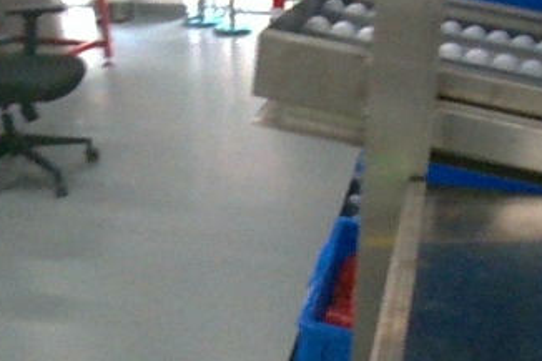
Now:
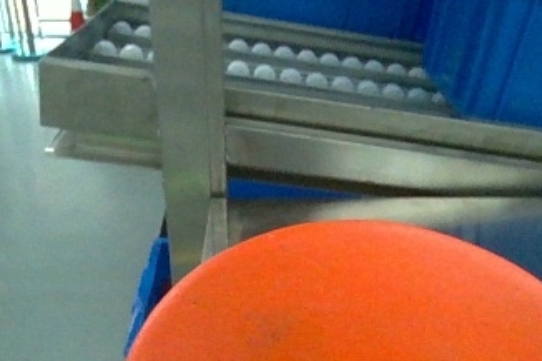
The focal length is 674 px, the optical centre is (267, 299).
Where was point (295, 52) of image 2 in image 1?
[511, 37]
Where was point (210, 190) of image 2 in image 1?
[410, 173]
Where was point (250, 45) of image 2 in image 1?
[463, 28]
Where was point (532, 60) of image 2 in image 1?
out of view
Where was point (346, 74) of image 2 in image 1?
out of view
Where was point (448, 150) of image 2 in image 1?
out of view
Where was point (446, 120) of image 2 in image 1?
out of view
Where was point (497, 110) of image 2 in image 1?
out of view
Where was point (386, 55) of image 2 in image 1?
out of view
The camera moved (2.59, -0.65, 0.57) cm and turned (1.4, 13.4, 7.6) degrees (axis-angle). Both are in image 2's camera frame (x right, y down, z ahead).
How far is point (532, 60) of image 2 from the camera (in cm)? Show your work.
In image 1: out of view, so can't triangulate
Depth by eye: about 74.6 cm
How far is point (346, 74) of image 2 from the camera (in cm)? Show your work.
In image 1: out of view, so can't triangulate
Depth by eye: about 101.4 cm
